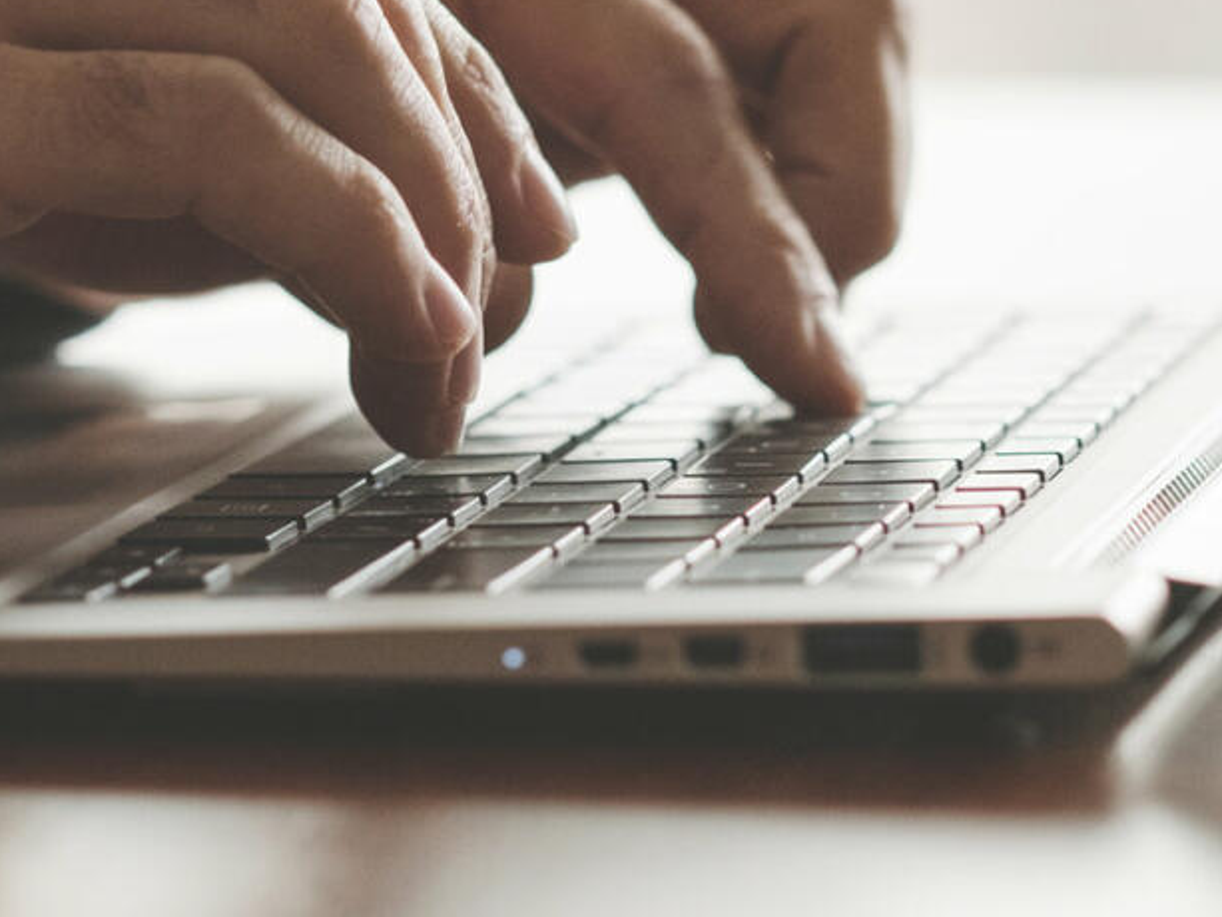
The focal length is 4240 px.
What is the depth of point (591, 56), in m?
0.773
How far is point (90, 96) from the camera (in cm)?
61.9
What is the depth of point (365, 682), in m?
0.546
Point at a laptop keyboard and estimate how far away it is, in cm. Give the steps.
Location: (664, 475)
Opposite edges: (32, 591), (1211, 321)
Size in pixels = sqrt((1211 - 32)**2 + (591 - 321)**2) = 1210 px
Real size ~ 18.0 cm
Depth = focal length * real size / size in pixels = 4240 * 18.0 / 1210 = 63.1 cm
